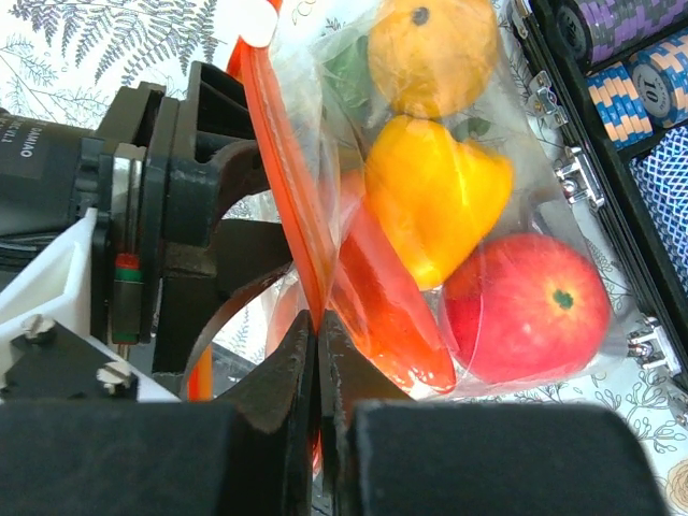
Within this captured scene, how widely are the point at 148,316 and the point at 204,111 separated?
0.083 metres

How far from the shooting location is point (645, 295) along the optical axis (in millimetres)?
244

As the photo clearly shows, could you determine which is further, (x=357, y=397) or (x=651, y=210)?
(x=651, y=210)

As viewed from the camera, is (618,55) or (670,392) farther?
(670,392)

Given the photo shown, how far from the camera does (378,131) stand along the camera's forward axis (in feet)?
0.706

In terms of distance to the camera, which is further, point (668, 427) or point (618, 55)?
point (668, 427)

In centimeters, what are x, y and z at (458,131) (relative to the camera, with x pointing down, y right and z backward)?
(-5.7, 5.1, -21.3)

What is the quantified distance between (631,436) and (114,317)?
127 mm

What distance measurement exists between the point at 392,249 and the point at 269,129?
8.4 centimetres

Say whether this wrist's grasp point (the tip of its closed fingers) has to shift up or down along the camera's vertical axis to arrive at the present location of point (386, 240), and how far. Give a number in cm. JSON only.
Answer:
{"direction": "up", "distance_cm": 2.8}

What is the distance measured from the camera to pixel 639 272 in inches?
9.43

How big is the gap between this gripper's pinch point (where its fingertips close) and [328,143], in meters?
0.086

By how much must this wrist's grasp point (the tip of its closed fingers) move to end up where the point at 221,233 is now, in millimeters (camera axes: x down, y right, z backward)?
(-31, -45, -53)

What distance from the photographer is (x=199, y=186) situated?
0.113m

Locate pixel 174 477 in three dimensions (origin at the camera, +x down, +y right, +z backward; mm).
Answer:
(15, -11, -30)

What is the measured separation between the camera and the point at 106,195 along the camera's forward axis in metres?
0.116

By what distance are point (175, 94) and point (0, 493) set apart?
312 millimetres

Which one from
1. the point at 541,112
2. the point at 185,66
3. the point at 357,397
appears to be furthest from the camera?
the point at 185,66

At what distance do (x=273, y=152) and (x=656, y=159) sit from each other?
0.669 feet

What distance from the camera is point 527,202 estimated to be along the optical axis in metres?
0.262

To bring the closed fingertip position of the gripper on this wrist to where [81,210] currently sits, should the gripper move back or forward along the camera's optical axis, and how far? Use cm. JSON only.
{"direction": "back", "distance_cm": 2.6}

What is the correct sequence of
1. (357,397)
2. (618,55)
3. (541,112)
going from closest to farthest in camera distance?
(357,397) → (618,55) → (541,112)

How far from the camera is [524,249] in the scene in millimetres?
227

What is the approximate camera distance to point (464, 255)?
0.215 meters

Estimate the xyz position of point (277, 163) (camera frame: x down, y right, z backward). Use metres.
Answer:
(-0.028, -0.020, -0.138)

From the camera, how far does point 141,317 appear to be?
131 millimetres

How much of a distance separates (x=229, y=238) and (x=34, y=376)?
4.92 inches
